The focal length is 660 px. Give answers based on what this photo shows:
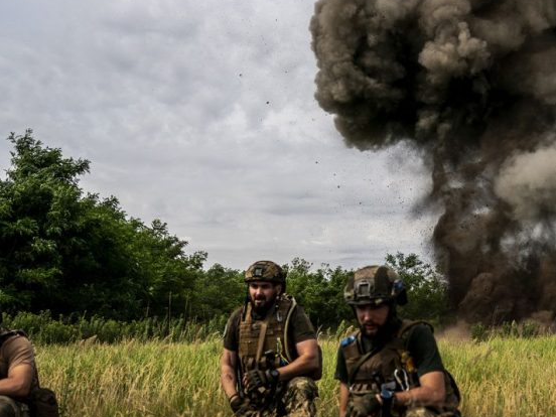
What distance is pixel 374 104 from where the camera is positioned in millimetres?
33097

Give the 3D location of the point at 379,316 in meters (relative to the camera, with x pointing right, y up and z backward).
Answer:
(0.59, -0.63, -3.82)

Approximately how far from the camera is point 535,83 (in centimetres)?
3105

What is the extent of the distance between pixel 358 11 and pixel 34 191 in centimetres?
1714

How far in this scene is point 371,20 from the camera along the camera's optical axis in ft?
105

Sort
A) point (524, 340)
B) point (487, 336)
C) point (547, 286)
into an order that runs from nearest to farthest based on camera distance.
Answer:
1. point (524, 340)
2. point (487, 336)
3. point (547, 286)

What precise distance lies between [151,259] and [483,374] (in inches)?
1267

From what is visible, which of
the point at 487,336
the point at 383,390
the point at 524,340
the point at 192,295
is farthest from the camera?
the point at 192,295

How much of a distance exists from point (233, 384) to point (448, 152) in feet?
101

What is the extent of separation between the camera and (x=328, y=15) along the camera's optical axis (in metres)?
32.5

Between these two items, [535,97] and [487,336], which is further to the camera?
[535,97]

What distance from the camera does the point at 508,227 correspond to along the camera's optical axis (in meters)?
32.0

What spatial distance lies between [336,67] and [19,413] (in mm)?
29044

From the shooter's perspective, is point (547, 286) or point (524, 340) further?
point (547, 286)

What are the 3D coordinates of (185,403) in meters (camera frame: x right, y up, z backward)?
(-0.74, -1.60, -5.54)

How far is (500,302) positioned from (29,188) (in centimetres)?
2104

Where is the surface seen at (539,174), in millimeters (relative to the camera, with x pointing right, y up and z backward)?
(11614, 1503, -28515)

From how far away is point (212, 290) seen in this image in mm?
48034

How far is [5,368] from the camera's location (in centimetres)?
463

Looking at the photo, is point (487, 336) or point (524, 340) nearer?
point (524, 340)

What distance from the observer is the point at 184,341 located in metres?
11.1

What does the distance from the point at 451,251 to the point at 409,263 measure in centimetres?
1174

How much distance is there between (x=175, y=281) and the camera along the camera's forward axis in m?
39.3
